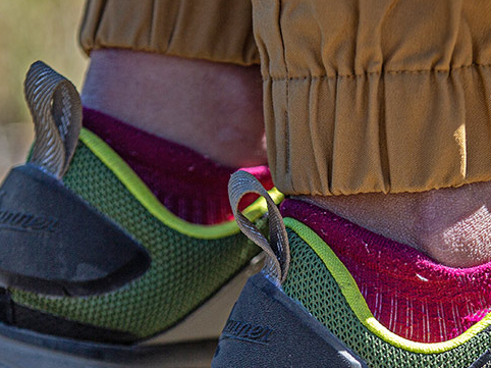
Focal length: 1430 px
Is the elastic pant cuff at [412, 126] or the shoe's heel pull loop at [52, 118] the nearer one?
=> the elastic pant cuff
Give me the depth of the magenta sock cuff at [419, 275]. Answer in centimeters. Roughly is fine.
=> approximately 52 centimeters
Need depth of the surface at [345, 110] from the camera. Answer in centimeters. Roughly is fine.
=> approximately 49 centimeters
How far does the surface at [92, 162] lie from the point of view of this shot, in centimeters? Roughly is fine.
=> approximately 58 centimeters
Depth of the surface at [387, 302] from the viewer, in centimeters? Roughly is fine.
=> approximately 52 centimeters
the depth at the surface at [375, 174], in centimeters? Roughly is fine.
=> approximately 50 centimeters
